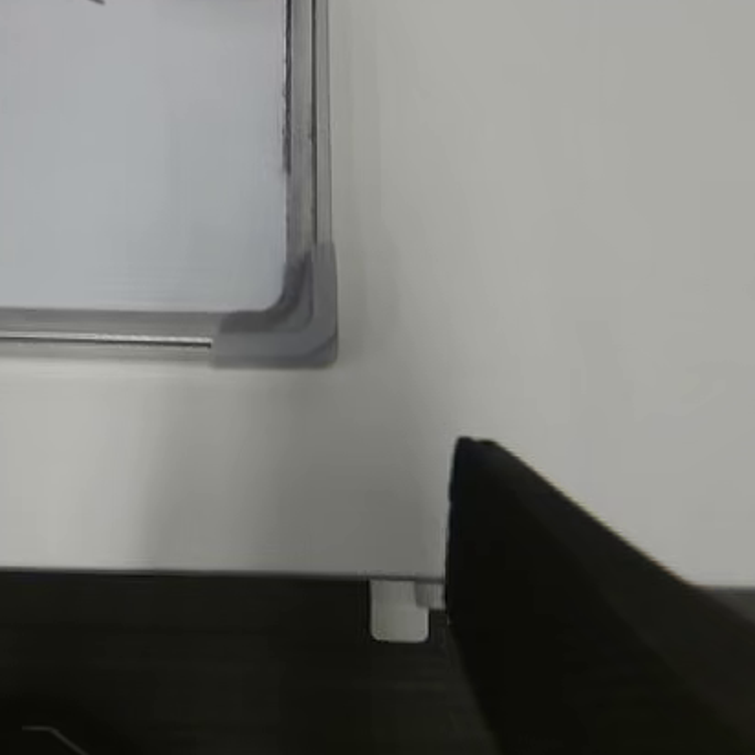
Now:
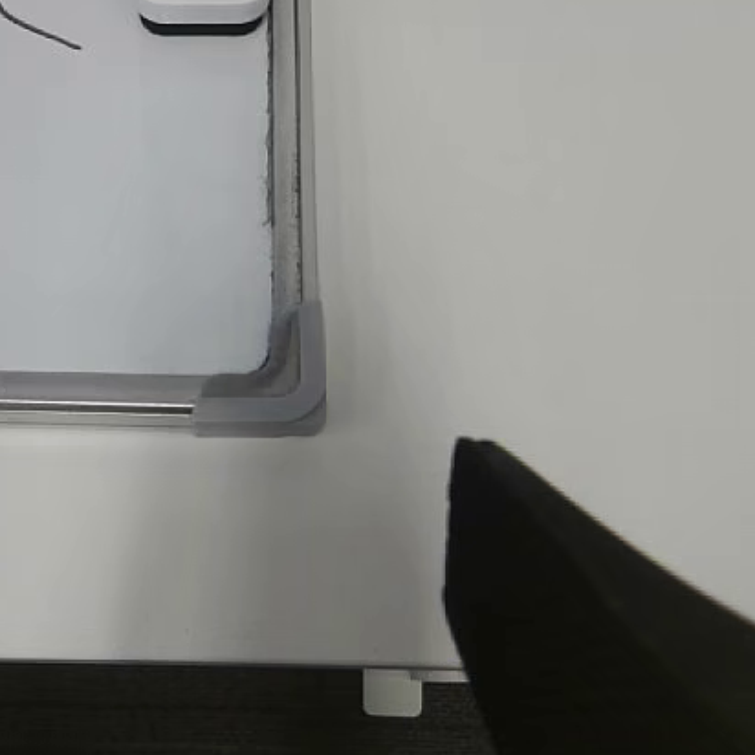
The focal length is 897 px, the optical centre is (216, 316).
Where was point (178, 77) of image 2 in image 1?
[198, 29]
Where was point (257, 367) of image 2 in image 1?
[272, 304]
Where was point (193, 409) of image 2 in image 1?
[211, 344]
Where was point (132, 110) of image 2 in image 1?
[154, 61]
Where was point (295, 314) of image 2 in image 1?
[309, 255]
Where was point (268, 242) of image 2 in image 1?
[283, 187]
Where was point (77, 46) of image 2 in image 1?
[100, 0]
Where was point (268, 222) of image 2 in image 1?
[283, 168]
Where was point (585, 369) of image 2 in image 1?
[585, 308]
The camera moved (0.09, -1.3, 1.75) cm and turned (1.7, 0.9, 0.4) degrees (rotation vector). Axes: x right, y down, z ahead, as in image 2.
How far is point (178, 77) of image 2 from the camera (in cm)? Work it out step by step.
In image 1: (198, 29)
Lens distortion: small
Corrected for the turn = (198, 29) rotated by (-1.7, -0.9, -0.4) degrees = (182, 58)
Shift in y = 58 - 77 = -19 px
Pixels from centre = 58 - 316 = -258 px
Depth = (focal length × move down - pixels from centre × move ahead) / shift = (897 × (-1.3) - (-258) × 1.75) / (-19) = (-1166.1 - (-451.5)) / (-19) = -714.6 / (-19) = 37.6 cm
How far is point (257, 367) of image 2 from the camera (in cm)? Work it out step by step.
In image 1: (272, 304)
Lens distortion: small
Corrected for the turn = (272, 304) rotated by (-1.7, -0.9, -0.4) degrees = (258, 330)
Shift in y = 330 - 367 = -37 px
Pixels from centre = 330 - 316 = 14 px
Depth = (focal length × move down - pixels from centre × move ahead) / shift = (897 × (-1.3) - 14 × 1.75) / (-37) = (-1166.1 - 24.5) / (-37) = -1190.6 / (-37) = 32.2 cm
